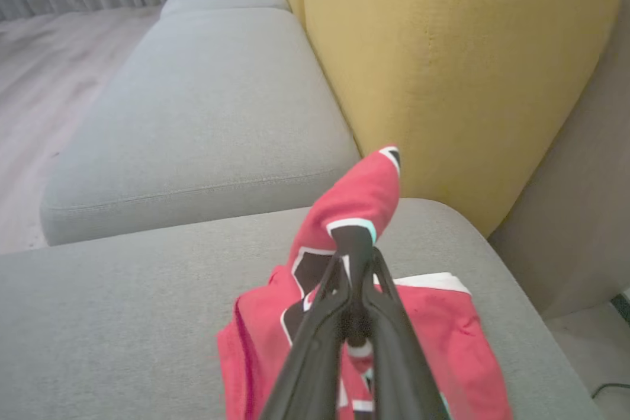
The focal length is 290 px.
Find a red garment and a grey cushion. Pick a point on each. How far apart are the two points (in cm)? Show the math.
Red garment: pixel (451, 352), depth ≈ 24.7 cm
Grey cushion: pixel (214, 140), depth ≈ 50.8 cm
Gap across the image ≈ 41.9 cm
Depth gap = 50.8 - 24.7 = 26.1 cm
Total distance = √(gap across the image² + depth gap²) = √(41.9² + 26.1²) = 49.4 cm
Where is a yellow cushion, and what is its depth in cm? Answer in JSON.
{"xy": [459, 70], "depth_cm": 36.2}
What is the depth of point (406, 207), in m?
0.43
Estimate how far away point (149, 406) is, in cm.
22.2
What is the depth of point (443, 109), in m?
0.40
